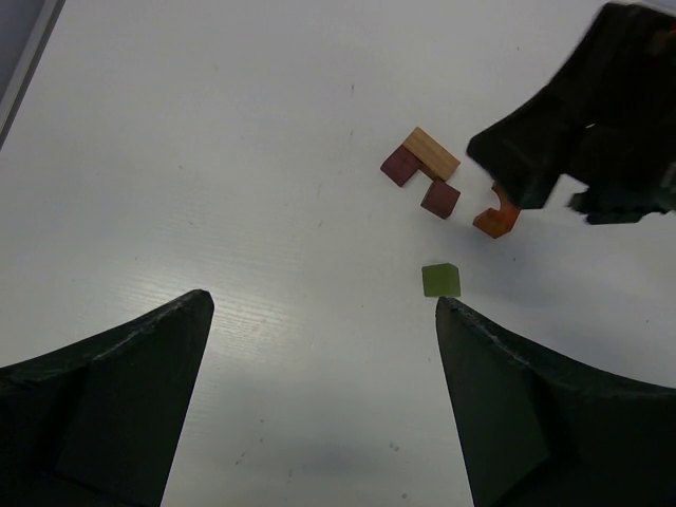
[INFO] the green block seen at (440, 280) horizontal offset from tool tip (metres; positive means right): 0.103
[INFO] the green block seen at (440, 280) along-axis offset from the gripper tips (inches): 6.0
